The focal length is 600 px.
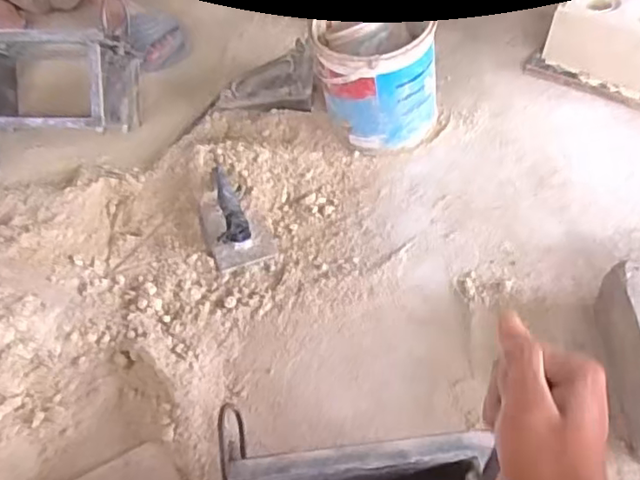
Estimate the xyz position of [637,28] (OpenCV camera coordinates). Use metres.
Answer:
(0.458, -0.305, 0.870)

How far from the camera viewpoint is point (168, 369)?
68.9 centimetres

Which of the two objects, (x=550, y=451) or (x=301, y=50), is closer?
(x=550, y=451)

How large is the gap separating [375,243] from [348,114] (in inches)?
7.91

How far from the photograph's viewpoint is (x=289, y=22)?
118.3 cm

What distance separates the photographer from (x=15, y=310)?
702 millimetres

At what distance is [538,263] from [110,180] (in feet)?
2.04

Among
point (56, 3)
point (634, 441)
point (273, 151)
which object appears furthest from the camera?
point (56, 3)

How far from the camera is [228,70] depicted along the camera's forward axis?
1.13 metres

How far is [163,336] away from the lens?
0.74 metres

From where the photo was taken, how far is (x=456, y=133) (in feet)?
3.06

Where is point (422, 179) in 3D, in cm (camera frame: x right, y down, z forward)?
(15.0, -8.9, 88.6)

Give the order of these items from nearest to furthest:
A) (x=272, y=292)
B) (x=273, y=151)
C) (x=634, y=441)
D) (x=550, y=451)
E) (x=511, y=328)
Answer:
(x=550, y=451), (x=511, y=328), (x=634, y=441), (x=272, y=292), (x=273, y=151)

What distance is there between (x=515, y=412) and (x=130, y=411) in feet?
1.63

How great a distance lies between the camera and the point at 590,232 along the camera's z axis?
81.3 centimetres

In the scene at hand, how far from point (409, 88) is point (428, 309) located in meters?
0.31

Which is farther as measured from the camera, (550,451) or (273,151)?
(273,151)

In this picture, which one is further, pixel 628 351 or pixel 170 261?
pixel 170 261

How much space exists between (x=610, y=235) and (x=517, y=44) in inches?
15.61

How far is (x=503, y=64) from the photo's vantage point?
1004mm

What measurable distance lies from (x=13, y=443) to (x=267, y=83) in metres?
0.63

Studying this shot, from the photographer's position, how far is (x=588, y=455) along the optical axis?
323 millimetres

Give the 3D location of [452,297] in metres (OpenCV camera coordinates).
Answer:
(0.167, 0.073, 0.761)
